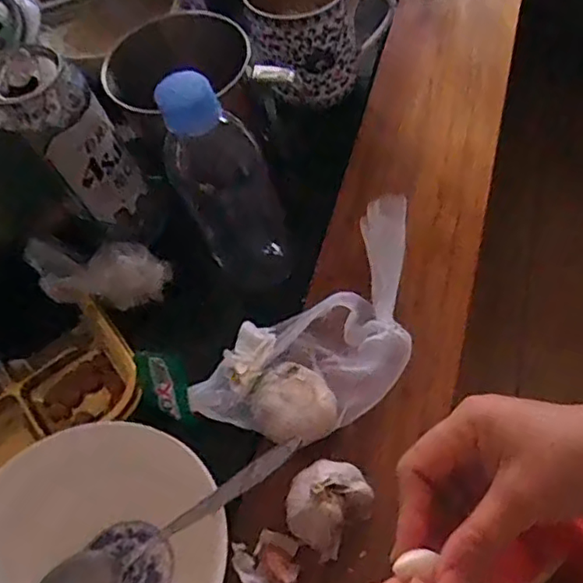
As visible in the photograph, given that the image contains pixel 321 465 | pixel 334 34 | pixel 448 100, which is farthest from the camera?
pixel 448 100

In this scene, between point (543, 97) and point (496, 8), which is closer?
point (496, 8)

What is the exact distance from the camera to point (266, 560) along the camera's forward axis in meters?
0.39

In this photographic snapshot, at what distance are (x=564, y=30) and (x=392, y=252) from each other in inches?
33.36

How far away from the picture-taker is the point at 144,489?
42.3cm

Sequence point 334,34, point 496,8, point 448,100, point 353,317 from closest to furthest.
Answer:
point 353,317
point 334,34
point 448,100
point 496,8

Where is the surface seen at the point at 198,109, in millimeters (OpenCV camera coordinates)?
(-52, -106, 375)

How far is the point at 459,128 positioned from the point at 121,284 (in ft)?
1.07

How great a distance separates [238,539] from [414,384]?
0.512 feet

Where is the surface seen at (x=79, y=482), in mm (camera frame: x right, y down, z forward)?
(-132, 123, 421)

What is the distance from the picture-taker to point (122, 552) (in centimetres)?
41.0

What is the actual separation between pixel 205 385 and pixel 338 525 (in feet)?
0.42

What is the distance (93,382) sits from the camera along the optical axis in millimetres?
482

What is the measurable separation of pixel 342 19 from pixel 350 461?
36.3 centimetres

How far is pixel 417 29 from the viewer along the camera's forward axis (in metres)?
0.64

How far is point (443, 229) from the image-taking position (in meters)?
0.50

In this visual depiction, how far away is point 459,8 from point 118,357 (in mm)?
502

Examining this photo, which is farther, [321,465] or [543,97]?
[543,97]

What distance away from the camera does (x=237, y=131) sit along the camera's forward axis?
40.1cm

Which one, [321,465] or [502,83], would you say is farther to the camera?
[502,83]

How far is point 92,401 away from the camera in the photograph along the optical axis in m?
0.48

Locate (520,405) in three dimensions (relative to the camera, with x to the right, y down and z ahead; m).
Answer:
(0.114, 0.057, 0.290)

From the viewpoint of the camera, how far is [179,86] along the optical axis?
1.218 feet
